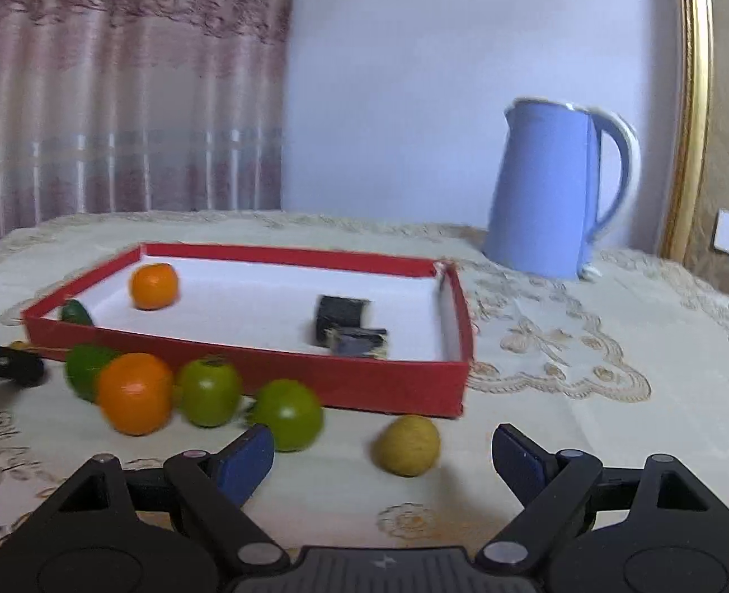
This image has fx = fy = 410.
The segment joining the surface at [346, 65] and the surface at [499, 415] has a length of 1.270m.
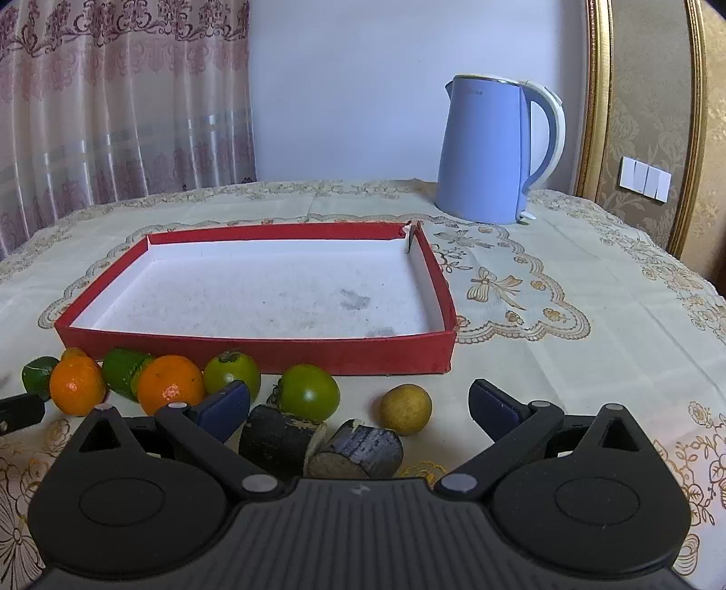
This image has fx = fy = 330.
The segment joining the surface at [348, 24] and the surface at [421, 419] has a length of 1.244m.
